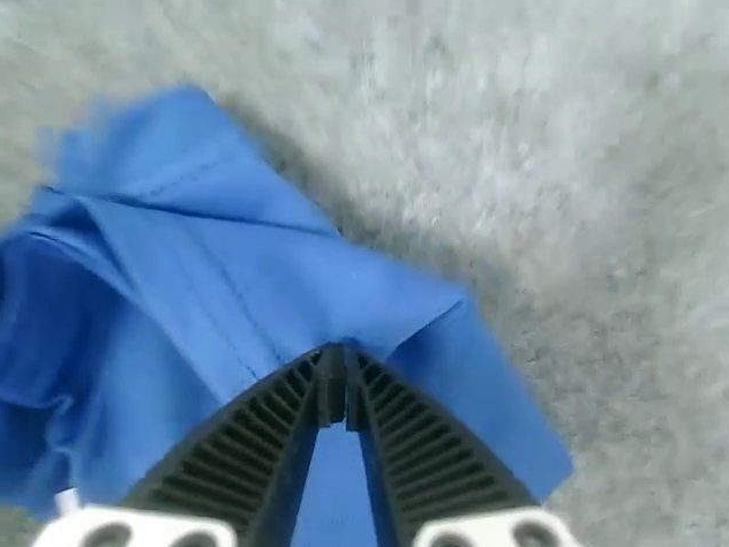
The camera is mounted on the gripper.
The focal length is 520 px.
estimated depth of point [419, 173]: 15.7 centimetres.
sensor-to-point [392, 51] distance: 15.1 centimetres.
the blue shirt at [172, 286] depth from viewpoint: 13.4 centimetres.
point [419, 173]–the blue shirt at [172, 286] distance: 7.7 centimetres.
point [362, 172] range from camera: 15.7 centimetres.
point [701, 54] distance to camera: 15.3 centimetres.
